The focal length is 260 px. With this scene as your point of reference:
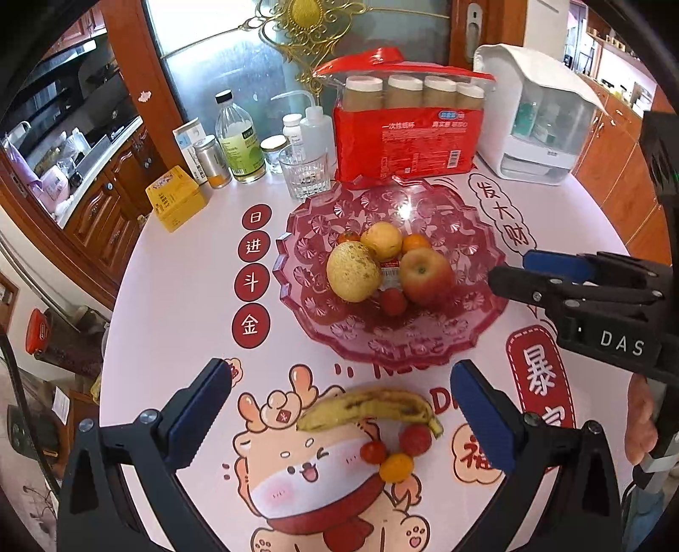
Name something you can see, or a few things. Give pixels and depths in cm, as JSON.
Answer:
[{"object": "pear", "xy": [353, 272], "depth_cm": 27.4}, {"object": "yellow round fruit", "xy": [384, 240], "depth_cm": 31.2}, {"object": "cherry tomato", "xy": [374, 451], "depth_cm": 21.8}, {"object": "strawberry", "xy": [393, 302], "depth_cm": 28.8}, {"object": "banana", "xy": [374, 408], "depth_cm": 23.2}, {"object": "apple", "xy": [425, 276], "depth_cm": 27.3}]

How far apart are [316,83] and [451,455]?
65.0 centimetres

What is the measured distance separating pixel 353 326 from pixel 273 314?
111 millimetres

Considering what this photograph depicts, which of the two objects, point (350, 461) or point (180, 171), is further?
point (180, 171)

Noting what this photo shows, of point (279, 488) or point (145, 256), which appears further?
point (145, 256)

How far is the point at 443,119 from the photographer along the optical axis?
328 millimetres

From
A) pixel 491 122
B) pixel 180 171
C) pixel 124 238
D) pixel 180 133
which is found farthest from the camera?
pixel 124 238

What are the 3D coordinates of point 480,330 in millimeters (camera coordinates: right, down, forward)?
(138, 41, 224)

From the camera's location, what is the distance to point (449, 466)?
216 millimetres

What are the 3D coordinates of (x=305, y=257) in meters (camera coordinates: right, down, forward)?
(-0.039, -0.037, 0.314)

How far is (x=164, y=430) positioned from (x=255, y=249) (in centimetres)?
34.5

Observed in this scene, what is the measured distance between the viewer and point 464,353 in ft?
0.916

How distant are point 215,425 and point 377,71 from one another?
51.7 centimetres

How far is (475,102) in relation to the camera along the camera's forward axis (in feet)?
1.019

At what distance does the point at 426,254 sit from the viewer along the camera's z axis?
0.909 ft

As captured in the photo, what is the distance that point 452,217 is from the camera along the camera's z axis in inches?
12.74

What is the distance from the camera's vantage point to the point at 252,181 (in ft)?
1.560

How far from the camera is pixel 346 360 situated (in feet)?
0.949
